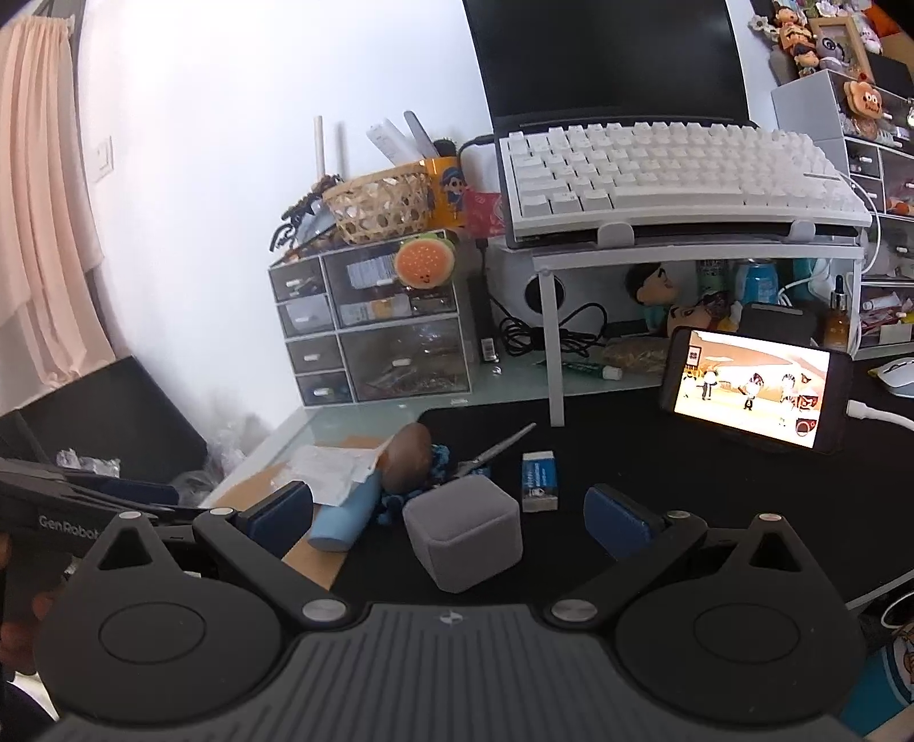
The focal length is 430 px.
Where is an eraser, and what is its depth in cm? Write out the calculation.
Position in the image: (539, 480)
Edges: (521, 482), (557, 481)
Size in the image = sqrt((557 - 521)**2 + (482 - 481)**2) = 36 px
Actual size ~ 2.4 cm
Distance = focal length * actual size / size in the image = 430 * 2.4 / 36 = 28.7 cm
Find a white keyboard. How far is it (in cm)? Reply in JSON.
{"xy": [673, 171], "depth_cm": 27.3}
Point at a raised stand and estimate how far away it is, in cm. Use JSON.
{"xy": [555, 341], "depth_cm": 32.8}
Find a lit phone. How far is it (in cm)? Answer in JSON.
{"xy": [754, 388], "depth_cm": 26.0}
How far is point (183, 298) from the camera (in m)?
0.668
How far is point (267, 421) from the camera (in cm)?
73.6
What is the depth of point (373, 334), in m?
0.468
